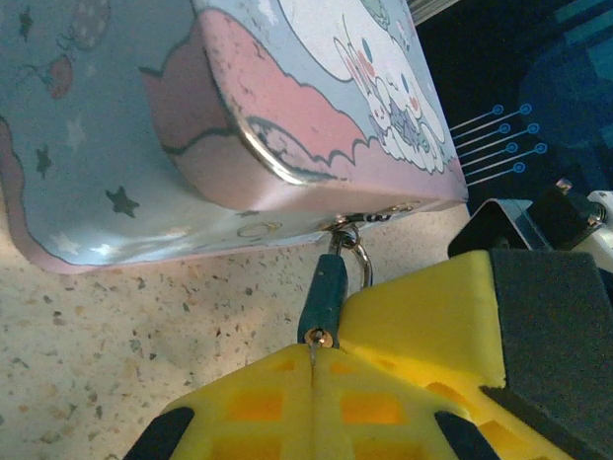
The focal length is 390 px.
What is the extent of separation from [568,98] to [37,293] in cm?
74.2

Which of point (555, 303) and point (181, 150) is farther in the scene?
point (555, 303)

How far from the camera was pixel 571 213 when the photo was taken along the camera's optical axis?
6.04 inches

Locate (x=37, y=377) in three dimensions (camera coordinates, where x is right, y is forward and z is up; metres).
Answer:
(-0.061, 0.086, -0.033)

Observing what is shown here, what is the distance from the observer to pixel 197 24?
5.6cm

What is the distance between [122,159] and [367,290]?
0.065 m

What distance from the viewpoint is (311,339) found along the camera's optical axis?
9.4 cm

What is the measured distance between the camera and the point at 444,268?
93 mm

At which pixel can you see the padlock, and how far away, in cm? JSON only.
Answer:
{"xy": [323, 292], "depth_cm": 10.4}

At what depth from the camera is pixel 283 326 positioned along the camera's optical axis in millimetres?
161

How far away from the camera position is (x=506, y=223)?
0.537ft

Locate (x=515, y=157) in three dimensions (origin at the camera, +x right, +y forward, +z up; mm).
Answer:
(354, 643, 123)

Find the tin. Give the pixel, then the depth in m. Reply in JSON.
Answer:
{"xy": [111, 119], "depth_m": 0.070}

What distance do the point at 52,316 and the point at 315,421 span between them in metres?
0.071

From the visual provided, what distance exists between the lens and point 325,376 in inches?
2.92

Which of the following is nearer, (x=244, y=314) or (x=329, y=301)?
(x=329, y=301)

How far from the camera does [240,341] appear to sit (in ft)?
0.456

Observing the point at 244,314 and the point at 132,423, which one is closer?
the point at 132,423

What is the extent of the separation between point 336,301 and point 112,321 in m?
0.061
